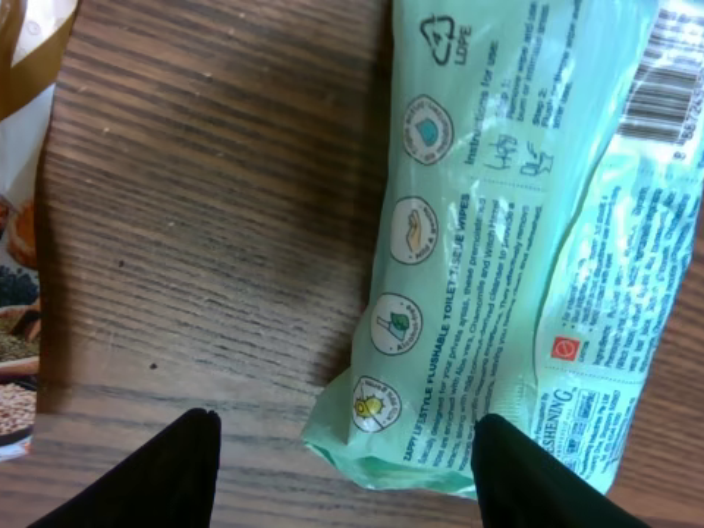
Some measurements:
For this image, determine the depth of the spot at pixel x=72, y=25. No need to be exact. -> ~11 centimetres.
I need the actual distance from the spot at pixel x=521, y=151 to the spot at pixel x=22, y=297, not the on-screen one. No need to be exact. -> ~12 centimetres.
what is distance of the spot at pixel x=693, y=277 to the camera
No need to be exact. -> ~12 centimetres.
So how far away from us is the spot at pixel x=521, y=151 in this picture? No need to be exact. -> ~9 centimetres.
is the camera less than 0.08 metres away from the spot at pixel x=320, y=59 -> Nope.
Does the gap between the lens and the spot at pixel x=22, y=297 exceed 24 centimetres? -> Nope.
